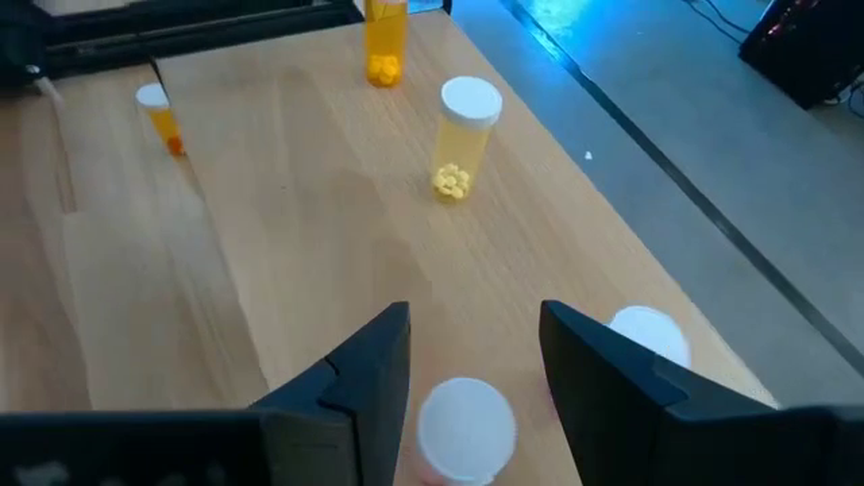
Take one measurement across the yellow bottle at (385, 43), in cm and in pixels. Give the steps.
Physical size ~ 2.2 cm
Opposite edges: (366, 43), (404, 43)
Size in the image = 404 - 366 = 38 px
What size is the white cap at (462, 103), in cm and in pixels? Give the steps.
Physical size ~ 2.6 cm
Opposite edges: (442, 103), (501, 103)
Size in the image = 501 - 442 = 59 px
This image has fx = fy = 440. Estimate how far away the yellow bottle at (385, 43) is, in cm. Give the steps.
Depth = focal length * physical size / size in the image = 440 * 2.2 / 38 = 25.5 cm
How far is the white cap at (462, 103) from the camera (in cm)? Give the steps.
Depth = focal length * physical size / size in the image = 440 * 2.6 / 59 = 19.4 cm
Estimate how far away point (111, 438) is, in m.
0.035
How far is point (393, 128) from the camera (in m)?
0.258
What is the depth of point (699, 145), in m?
1.809
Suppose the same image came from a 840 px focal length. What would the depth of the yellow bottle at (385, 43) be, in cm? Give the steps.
Depth = focal length * physical size / size in the image = 840 * 2.2 / 38 = 48.6 cm
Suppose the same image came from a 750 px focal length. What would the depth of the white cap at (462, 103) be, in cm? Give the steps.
Depth = focal length * physical size / size in the image = 750 * 2.6 / 59 = 33.1 cm
